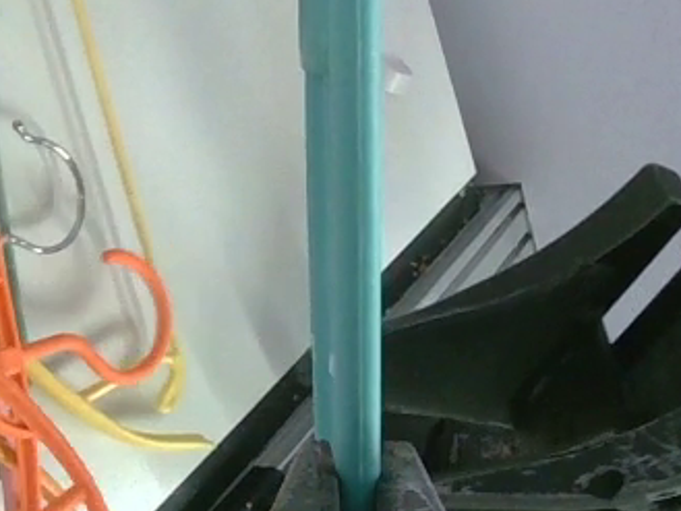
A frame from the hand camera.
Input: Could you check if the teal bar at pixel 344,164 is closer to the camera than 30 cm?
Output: yes
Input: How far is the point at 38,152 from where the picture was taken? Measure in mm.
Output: Close to 406 mm.
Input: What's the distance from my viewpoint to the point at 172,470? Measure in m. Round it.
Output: I'd estimate 0.46 m.
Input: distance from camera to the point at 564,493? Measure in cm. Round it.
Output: Depth: 21 cm.
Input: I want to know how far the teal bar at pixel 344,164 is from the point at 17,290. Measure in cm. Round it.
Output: Around 32 cm.
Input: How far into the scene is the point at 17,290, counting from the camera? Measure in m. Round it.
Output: It's roughly 0.39 m from the lens.
